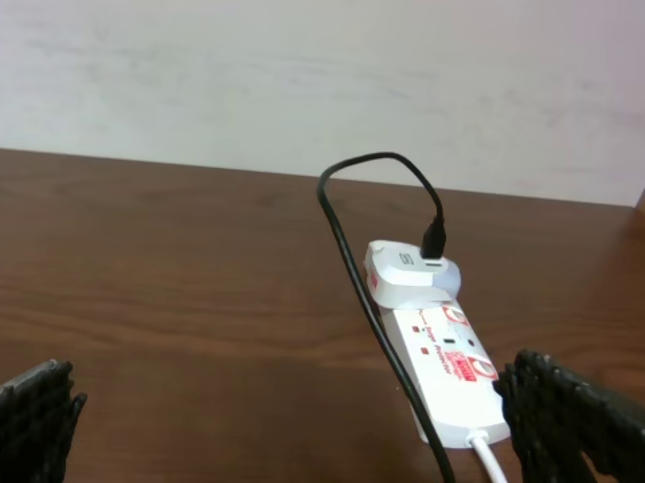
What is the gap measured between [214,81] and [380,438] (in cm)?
45.1

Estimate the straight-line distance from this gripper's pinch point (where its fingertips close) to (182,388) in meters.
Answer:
0.217

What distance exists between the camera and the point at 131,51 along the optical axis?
1.662ft

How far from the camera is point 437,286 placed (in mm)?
358

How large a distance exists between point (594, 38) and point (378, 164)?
0.991ft

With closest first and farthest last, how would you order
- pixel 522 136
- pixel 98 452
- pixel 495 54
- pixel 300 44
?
1. pixel 98 452
2. pixel 300 44
3. pixel 495 54
4. pixel 522 136

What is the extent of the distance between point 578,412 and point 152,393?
0.857 ft

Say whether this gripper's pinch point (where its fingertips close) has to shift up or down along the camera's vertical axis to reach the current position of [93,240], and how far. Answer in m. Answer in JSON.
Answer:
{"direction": "up", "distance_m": 0.035}

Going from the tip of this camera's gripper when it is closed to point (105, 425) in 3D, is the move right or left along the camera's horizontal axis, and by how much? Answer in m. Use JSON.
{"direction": "left", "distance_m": 0.120}

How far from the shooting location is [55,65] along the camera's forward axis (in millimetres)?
503

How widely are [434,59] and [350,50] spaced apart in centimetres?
10.9

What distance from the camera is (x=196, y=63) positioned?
0.524 m

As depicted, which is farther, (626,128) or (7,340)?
(626,128)

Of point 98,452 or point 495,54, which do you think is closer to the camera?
point 98,452

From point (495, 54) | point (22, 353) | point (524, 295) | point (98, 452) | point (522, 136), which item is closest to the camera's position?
point (98, 452)

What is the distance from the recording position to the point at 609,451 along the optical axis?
0.066 meters

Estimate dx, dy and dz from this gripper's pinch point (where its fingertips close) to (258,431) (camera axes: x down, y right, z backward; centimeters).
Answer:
(8.4, -3.0, -17.3)

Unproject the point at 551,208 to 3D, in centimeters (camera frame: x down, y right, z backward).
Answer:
(-4.7, 32.7, -66.2)

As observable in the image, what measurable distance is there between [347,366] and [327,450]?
0.237ft

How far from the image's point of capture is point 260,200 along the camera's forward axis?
532 millimetres

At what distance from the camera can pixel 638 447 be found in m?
0.065

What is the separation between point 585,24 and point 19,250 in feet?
2.255

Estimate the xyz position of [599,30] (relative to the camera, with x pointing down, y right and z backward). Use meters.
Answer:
(-0.262, 0.341, -0.572)

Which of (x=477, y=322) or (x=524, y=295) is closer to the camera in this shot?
(x=477, y=322)

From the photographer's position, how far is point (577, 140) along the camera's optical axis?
647 mm

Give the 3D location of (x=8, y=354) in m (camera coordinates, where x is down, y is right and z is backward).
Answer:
(0.079, -0.217, -0.279)

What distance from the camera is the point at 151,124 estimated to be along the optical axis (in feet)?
1.820
